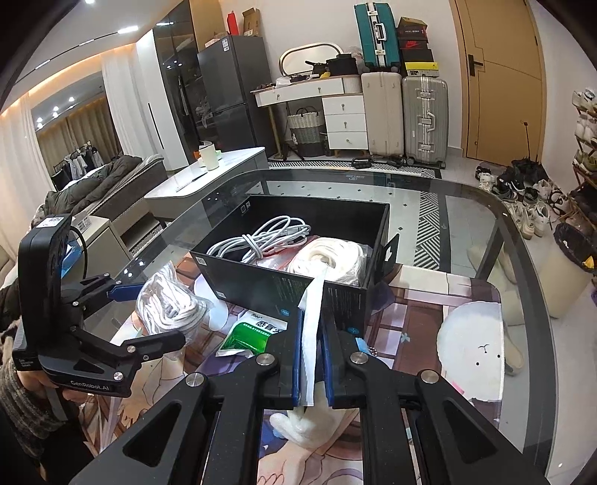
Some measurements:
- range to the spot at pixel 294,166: 1.9 m
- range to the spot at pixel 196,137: 2.3 m
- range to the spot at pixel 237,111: 1.8 m
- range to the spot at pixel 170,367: 0.2 m
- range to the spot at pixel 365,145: 1.7 m
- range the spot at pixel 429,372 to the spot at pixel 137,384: 0.3 m
